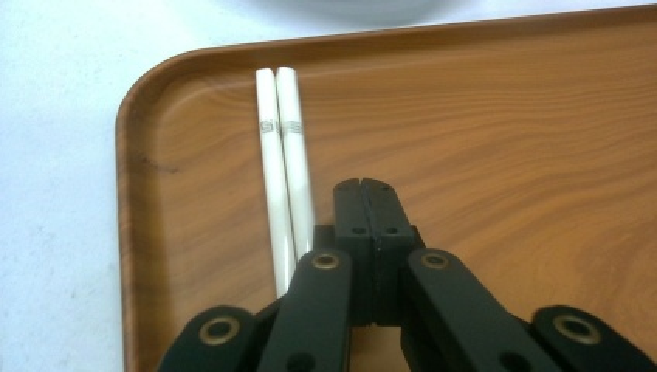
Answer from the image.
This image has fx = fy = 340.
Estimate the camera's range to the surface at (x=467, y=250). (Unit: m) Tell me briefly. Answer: 0.116m or so.
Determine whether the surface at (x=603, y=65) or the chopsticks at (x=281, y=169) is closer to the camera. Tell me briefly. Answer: The chopsticks at (x=281, y=169) is the nearer one.
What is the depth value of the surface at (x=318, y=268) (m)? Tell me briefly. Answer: 0.067m or so.
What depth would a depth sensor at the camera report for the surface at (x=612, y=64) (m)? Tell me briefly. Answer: Depth: 0.178m.
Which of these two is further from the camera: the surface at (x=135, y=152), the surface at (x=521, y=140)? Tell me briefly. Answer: The surface at (x=521, y=140).
